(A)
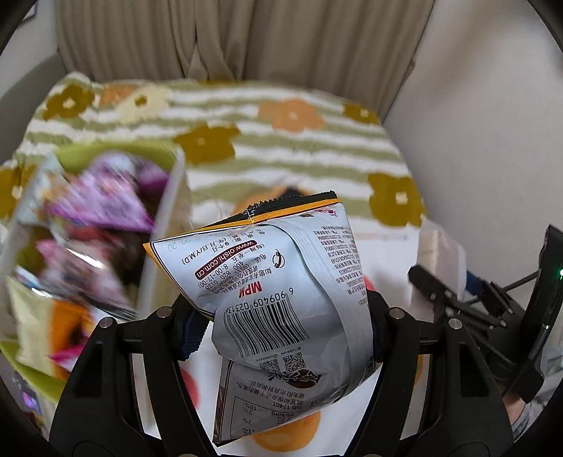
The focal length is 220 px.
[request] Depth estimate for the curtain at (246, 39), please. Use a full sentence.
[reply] Along the camera's viewing axis, the curtain at (246, 39) is 0.819 metres out.
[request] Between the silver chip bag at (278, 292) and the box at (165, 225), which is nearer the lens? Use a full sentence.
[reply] In this photo, of the box at (165, 225) and the silver chip bag at (278, 292), the one closer to the camera is the silver chip bag.
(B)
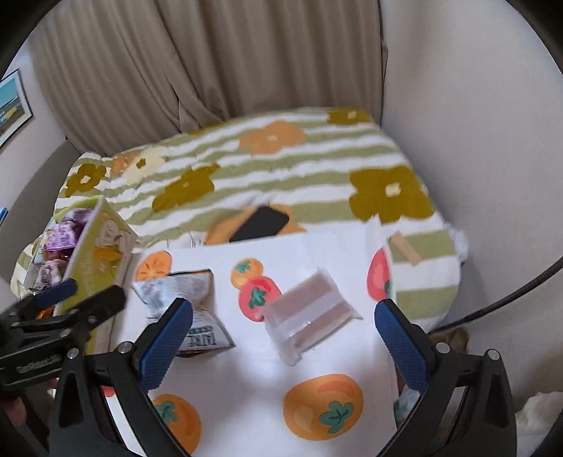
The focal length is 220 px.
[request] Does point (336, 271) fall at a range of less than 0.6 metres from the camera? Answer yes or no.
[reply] Yes
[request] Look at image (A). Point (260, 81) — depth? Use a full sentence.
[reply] Seen from the camera, point (260, 81) lies at a depth of 1.037 metres.
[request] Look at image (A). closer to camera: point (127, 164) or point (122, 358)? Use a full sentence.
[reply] Of point (127, 164) and point (122, 358), the shallower in depth is point (122, 358).
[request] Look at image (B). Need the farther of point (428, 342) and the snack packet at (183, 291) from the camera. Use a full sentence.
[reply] Checking point (428, 342) against the snack packet at (183, 291), the farther from the camera turns out to be the snack packet at (183, 291).
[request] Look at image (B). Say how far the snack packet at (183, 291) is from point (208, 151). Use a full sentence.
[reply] The estimated distance from point (208, 151) to the snack packet at (183, 291) is 0.826 metres.
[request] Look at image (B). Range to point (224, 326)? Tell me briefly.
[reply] The scene depth at point (224, 326) is 0.249 metres.
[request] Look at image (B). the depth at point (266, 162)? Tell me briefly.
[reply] Point (266, 162) is at a depth of 0.757 metres.
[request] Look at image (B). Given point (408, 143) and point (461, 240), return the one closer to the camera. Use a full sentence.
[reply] Between point (408, 143) and point (461, 240), the one that comes first in depth is point (461, 240).
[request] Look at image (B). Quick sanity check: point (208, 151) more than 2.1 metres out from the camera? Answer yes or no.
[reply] No
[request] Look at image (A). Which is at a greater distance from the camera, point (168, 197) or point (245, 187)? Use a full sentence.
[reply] Between point (168, 197) and point (245, 187), the more distant from the lens is point (245, 187).
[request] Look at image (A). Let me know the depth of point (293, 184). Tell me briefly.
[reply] Point (293, 184) is at a depth of 0.641 metres.
